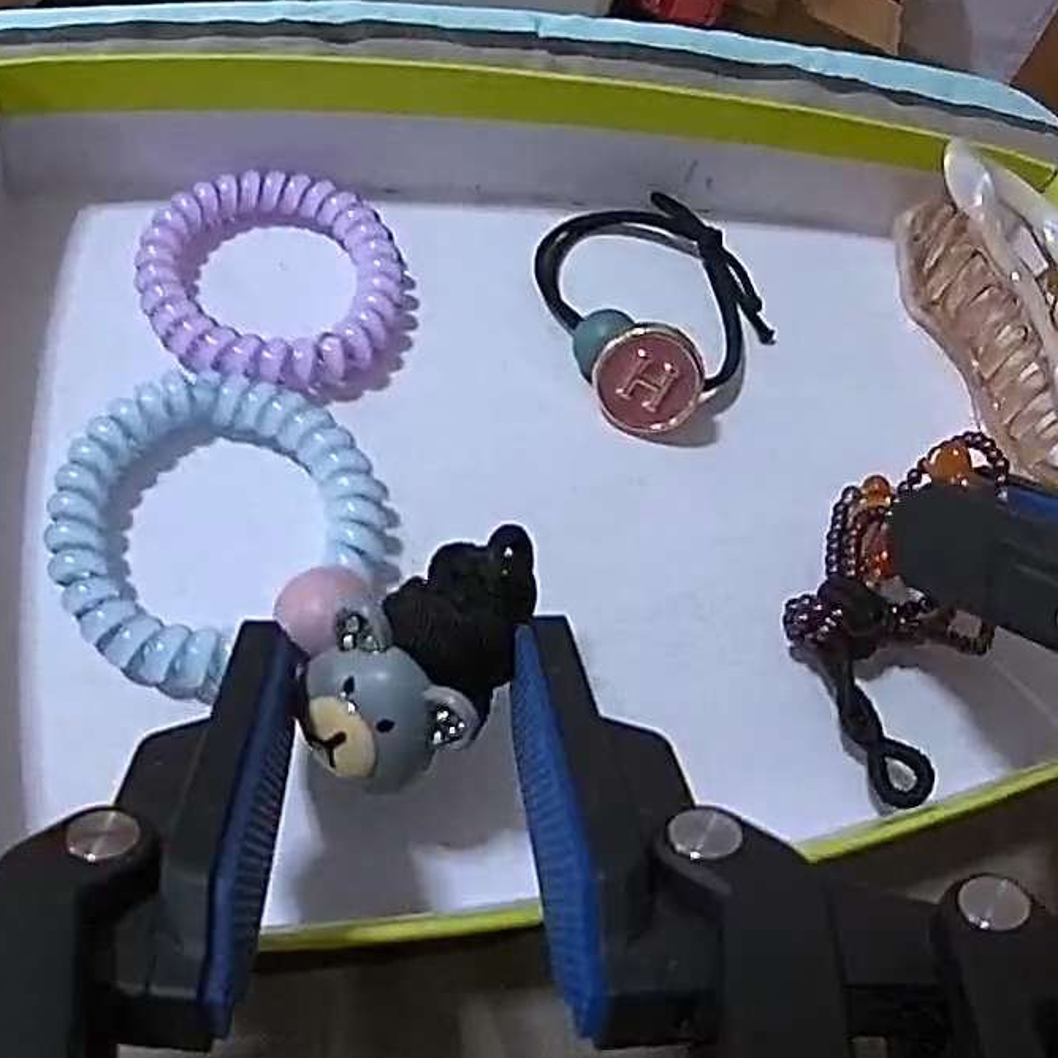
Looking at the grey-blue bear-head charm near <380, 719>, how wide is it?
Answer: Looks like 19 millimeters.
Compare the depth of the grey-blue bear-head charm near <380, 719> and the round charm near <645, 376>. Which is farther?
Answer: The farther one is the round charm.
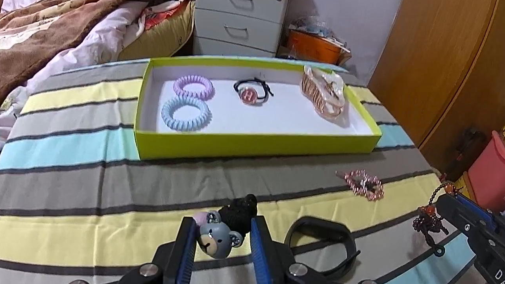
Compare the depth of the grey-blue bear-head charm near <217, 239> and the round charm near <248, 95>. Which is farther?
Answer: The farther one is the round charm.
